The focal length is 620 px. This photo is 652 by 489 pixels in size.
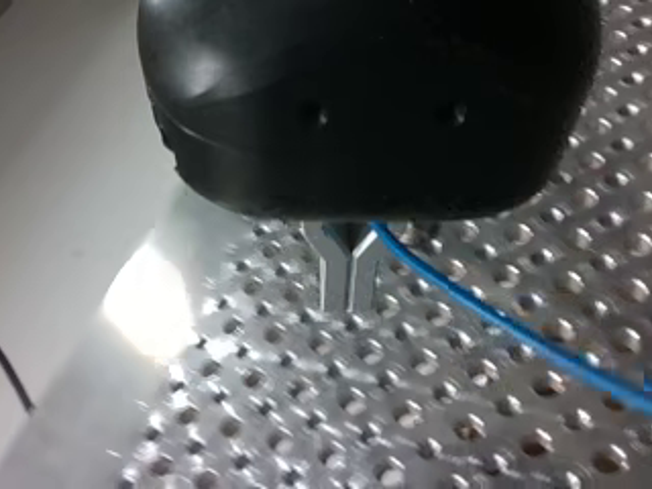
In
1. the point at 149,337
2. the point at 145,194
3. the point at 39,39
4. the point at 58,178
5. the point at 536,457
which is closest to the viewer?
the point at 536,457

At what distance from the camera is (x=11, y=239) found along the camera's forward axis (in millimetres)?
1544

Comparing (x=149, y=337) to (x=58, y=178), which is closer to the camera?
(x=149, y=337)

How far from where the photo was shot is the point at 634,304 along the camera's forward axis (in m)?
0.207

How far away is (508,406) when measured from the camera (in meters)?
0.199

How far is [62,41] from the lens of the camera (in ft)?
7.096

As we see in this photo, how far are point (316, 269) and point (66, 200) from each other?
1.483 metres

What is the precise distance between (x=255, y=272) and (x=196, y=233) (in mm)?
45

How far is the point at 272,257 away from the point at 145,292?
0.062 metres

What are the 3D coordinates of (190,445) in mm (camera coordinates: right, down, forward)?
(-50, 74, 223)

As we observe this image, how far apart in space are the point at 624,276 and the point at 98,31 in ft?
7.302

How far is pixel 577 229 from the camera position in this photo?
23.2 centimetres

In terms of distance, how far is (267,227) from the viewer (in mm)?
283

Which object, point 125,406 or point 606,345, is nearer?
point 606,345

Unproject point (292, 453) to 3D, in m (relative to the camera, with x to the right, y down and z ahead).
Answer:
(-0.011, 0.071, 0.209)

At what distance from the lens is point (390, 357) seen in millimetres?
221

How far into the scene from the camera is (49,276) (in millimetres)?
1408

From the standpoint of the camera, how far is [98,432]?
0.781 ft

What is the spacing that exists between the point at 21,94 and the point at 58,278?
0.932 metres

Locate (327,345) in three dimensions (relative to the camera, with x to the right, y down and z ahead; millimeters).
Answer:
(0, 39, 235)

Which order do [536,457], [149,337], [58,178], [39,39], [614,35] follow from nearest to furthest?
[536,457] → [149,337] → [614,35] → [58,178] → [39,39]

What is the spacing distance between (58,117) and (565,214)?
1.889 metres

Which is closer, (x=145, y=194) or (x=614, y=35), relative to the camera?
(x=614, y=35)
